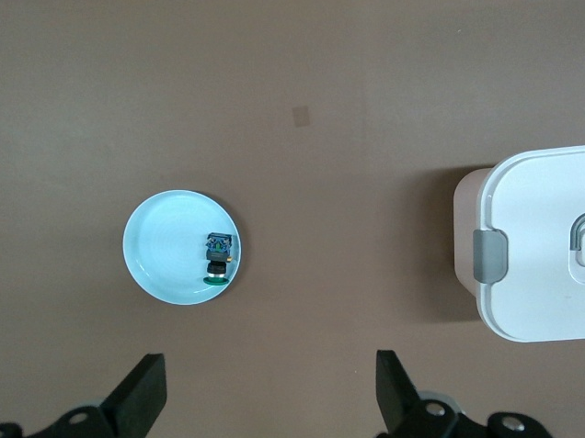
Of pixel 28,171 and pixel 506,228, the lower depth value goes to pixel 506,228.
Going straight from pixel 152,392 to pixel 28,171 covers 57.6 centimeters.
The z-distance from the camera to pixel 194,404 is 61.4 centimeters.
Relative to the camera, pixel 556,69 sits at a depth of 52.8 centimeters.
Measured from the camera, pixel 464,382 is 60.2 centimeters away.
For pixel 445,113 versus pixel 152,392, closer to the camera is pixel 152,392.
